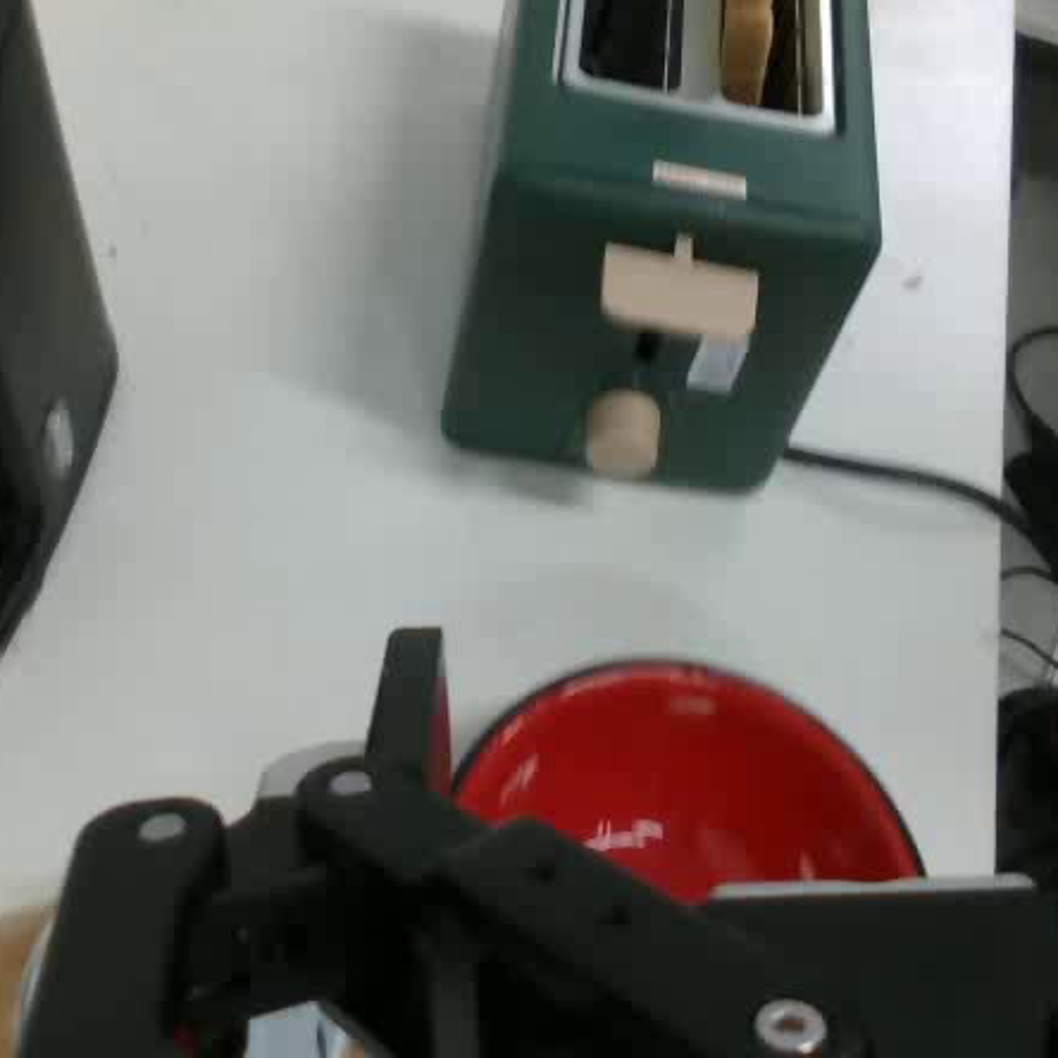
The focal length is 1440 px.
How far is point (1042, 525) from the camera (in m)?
1.291
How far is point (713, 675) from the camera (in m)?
0.497
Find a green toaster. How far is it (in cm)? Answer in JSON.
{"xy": [677, 246], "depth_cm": 45.6}
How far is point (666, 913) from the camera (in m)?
0.104
